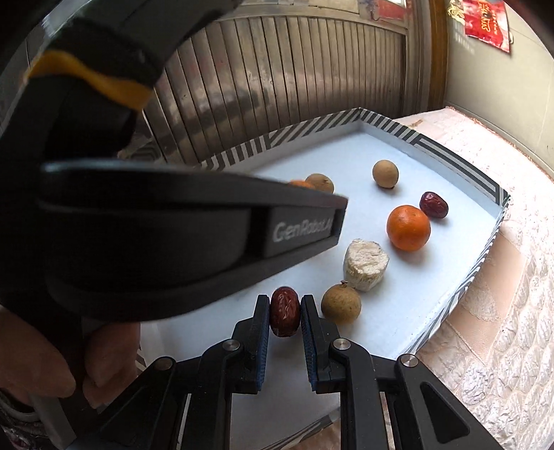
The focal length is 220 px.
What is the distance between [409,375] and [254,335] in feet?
0.204

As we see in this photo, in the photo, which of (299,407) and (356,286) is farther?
(356,286)

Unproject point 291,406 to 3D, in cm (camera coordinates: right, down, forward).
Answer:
(0.8, 9.6, 8.8)

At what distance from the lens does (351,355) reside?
6.5 cm

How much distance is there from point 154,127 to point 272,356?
291 millimetres

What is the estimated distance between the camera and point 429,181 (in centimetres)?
19.3

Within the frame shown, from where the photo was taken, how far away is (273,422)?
0.270 feet

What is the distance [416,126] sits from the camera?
0.984ft

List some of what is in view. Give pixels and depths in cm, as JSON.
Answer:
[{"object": "tray", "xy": [458, 161], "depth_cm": 16.9}, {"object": "red date", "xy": [284, 311], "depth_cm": 10.5}, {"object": "longan", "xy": [341, 303], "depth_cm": 10.8}]

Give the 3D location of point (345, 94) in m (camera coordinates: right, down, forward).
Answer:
(0.141, -0.278, 0.389)

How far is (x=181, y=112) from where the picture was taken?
0.254 m

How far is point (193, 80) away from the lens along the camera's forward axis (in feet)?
0.776

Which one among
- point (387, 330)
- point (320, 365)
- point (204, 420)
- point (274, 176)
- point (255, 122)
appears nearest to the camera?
point (204, 420)

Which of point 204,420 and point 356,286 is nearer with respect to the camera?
point 204,420

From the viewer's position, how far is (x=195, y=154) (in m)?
0.304

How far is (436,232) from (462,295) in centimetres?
8.2

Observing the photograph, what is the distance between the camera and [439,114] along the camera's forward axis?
358mm

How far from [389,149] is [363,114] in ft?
0.211
